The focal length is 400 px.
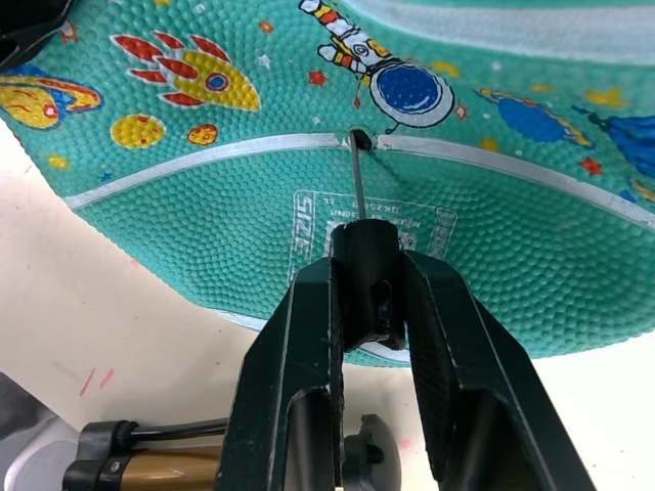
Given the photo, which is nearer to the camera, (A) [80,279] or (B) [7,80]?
(B) [7,80]

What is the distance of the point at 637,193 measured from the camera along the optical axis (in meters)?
0.078

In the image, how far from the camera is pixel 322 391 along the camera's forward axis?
0.197 ft

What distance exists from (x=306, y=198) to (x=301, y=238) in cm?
1.3

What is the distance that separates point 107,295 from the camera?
238 millimetres

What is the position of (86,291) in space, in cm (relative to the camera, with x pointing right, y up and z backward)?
(-14.8, -3.0, -24.2)

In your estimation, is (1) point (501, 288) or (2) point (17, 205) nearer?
(1) point (501, 288)

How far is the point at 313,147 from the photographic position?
117 millimetres

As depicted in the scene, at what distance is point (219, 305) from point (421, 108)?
0.088m

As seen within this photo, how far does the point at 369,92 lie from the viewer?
0.100 m

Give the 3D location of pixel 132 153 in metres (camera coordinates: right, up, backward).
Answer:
(-0.053, 0.024, -0.107)

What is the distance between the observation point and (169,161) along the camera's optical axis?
113 millimetres

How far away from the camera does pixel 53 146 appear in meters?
0.096

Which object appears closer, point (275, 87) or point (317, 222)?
point (275, 87)

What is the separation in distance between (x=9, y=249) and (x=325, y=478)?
279mm

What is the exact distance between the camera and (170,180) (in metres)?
0.118

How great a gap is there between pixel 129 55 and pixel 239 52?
0.081ft
